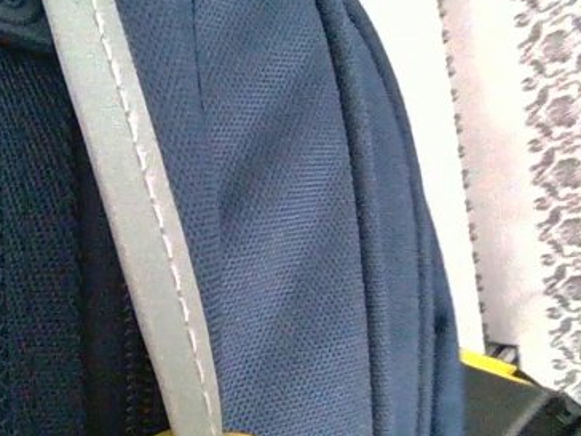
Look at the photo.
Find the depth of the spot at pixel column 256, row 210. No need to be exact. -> ~10 centimetres
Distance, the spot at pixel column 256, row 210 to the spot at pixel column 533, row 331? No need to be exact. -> ~68 centimetres
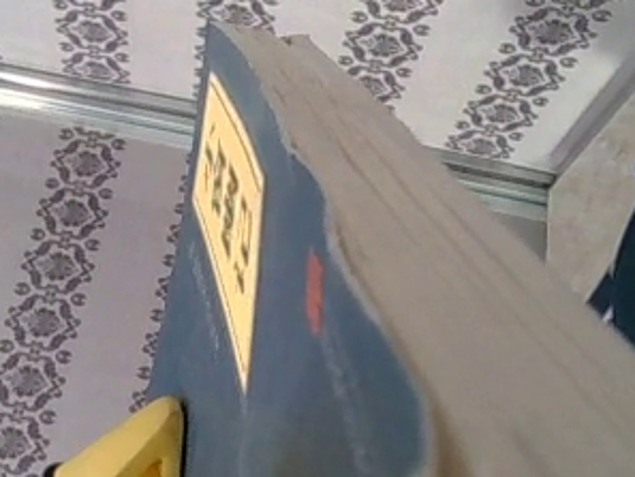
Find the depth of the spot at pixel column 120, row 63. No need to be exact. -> ~85 centimetres
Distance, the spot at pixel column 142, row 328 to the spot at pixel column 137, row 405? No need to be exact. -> ~8 centimetres
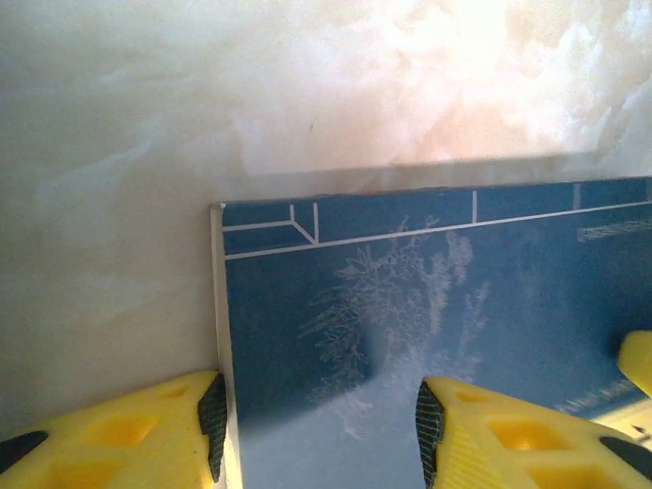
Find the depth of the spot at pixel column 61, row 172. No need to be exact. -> ~7 centimetres
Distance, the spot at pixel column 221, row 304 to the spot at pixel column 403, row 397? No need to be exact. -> ~6 centimetres
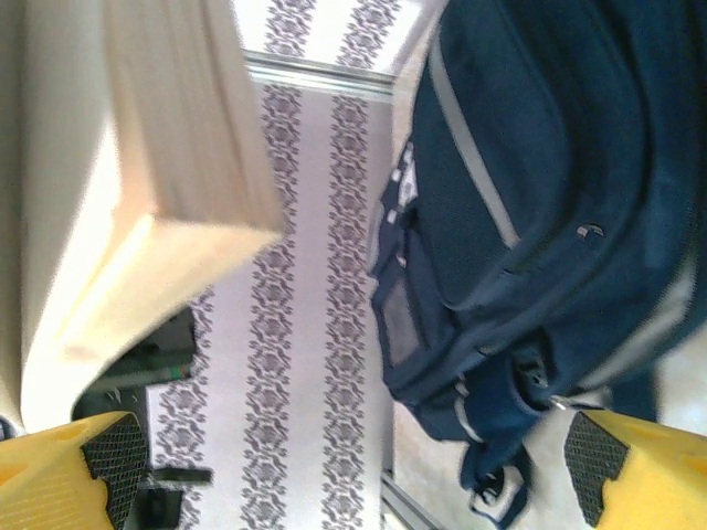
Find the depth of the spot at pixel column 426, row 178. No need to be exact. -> ~37 centimetres
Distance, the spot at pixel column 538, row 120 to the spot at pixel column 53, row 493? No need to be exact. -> ~25 centimetres
